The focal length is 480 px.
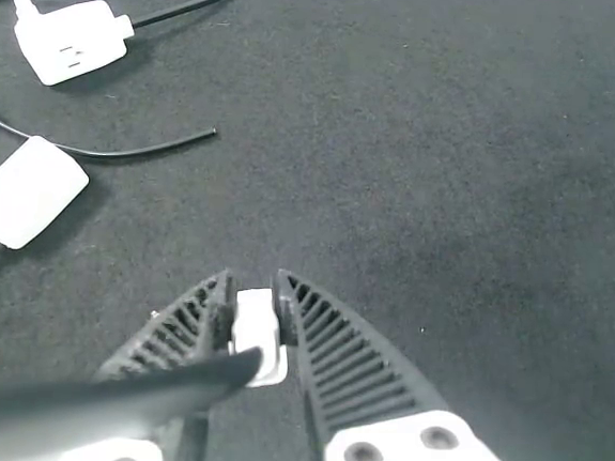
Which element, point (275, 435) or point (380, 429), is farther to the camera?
point (275, 435)

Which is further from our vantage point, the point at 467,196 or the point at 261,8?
the point at 261,8

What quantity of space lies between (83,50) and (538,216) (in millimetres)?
238

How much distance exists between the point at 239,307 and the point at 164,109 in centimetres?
16.0

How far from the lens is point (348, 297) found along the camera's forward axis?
0.693 ft

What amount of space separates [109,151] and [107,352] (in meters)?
0.101

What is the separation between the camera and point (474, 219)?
0.732 feet

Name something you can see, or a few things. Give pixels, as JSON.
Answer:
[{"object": "small white plug", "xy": [263, 348]}]

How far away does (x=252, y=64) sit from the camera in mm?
260

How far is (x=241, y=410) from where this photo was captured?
196 millimetres

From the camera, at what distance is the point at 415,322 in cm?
20.7

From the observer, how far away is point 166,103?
25.3 cm

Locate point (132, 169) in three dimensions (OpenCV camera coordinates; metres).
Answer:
(-0.087, -0.030, 0.239)

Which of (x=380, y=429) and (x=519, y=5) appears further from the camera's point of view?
(x=519, y=5)

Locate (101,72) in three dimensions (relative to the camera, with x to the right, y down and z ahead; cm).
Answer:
(-11.3, -8.7, 26.2)

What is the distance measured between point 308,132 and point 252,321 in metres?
0.140

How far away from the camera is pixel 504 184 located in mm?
229

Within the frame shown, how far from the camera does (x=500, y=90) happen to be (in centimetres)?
24.8
